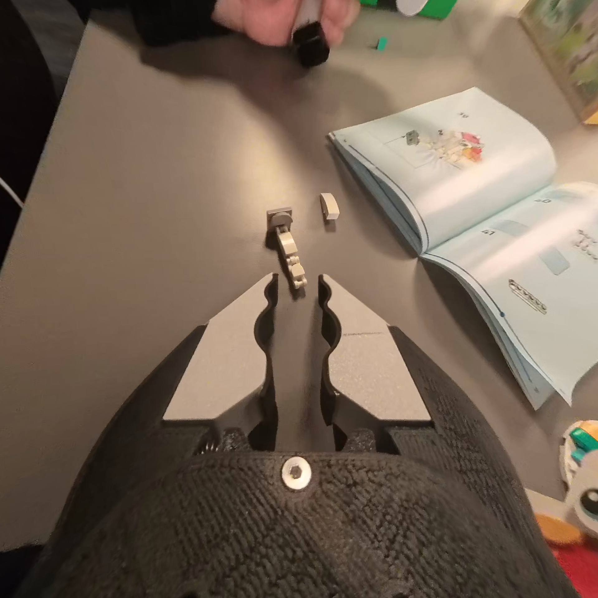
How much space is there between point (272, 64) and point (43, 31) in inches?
70.67

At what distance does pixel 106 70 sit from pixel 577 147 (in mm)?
442

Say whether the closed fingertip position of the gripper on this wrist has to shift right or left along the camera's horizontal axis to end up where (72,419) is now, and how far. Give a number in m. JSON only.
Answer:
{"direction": "left", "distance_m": 0.108}

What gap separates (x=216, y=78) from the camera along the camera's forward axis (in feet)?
0.69

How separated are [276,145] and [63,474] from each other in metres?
0.23

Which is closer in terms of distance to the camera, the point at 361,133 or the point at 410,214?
the point at 410,214

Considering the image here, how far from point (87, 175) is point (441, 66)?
0.35 m

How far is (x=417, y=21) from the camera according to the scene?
0.955 ft

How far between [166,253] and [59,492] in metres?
0.12

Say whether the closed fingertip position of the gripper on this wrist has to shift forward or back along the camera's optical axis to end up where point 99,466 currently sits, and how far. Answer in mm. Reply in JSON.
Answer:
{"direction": "back", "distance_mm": 98}

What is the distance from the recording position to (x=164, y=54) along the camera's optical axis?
0.21 meters

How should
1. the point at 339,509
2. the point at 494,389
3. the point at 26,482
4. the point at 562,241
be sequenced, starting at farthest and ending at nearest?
the point at 562,241, the point at 494,389, the point at 26,482, the point at 339,509

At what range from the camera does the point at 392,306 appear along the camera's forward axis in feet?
0.55

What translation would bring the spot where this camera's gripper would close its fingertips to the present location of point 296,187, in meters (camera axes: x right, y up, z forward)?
(-0.002, 0.069, 0.034)

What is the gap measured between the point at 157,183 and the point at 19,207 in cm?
8.3

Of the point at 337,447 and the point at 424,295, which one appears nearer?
the point at 337,447

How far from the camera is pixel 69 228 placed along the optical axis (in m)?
0.15

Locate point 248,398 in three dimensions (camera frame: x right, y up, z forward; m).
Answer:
(-0.014, -0.027, 0.069)

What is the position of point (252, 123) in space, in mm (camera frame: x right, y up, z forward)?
(-37, 140, 201)

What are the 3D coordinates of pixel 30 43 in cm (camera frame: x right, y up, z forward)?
(-19.1, 18.2, 17.8)

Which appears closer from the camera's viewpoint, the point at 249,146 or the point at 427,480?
the point at 427,480

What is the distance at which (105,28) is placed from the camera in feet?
0.68

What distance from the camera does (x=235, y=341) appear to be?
88 mm

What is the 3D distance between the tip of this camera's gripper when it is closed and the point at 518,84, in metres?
0.36

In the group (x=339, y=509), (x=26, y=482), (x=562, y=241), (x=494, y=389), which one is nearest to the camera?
(x=339, y=509)

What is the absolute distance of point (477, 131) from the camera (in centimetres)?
21.5

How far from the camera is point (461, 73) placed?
0.27 m
